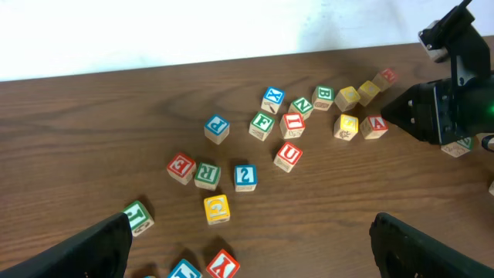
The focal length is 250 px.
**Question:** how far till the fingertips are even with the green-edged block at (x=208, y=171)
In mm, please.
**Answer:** 226 mm

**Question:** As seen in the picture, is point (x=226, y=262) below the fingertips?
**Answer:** yes

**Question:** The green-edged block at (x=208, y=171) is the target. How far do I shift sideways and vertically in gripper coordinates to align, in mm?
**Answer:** left 56 mm, down 123 mm

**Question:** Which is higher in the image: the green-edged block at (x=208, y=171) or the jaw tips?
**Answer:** the green-edged block at (x=208, y=171)

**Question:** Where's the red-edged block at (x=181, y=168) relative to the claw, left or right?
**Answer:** left

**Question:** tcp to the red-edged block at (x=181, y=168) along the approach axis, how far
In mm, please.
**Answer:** 225 mm

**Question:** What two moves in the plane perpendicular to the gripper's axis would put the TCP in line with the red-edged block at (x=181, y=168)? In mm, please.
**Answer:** left 94 mm, down 119 mm

